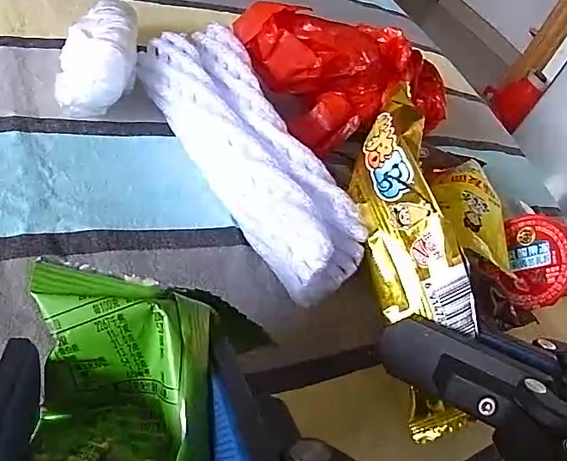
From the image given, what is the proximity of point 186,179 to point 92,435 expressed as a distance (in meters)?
0.11

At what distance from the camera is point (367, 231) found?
0.17m

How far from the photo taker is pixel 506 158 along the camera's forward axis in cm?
33.4

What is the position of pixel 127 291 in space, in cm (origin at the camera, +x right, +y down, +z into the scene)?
(-3.2, 1.3, 10.5)

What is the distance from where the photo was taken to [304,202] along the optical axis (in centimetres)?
16.3

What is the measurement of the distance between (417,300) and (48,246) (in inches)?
4.39

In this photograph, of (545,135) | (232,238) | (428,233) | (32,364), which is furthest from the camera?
(545,135)

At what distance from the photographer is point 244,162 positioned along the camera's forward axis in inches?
6.64

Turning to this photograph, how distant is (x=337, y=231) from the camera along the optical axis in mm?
165

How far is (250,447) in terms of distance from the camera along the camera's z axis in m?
0.08

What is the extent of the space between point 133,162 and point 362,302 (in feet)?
0.32

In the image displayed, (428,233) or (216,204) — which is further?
(216,204)

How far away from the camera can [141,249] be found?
0.16m

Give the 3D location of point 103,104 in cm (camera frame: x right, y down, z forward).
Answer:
(-6.2, -4.5, 17.4)

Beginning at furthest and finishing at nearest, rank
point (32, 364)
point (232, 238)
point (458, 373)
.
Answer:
point (232, 238), point (458, 373), point (32, 364)

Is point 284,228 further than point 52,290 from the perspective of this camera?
Yes

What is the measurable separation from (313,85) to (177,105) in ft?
0.19

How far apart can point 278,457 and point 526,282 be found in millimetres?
182

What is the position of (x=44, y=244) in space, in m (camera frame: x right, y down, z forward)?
(-0.069, 0.004, 0.142)

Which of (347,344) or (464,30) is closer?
(347,344)

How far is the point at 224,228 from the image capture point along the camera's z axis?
0.18 m

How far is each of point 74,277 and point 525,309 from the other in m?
0.21

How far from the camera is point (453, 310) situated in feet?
0.50
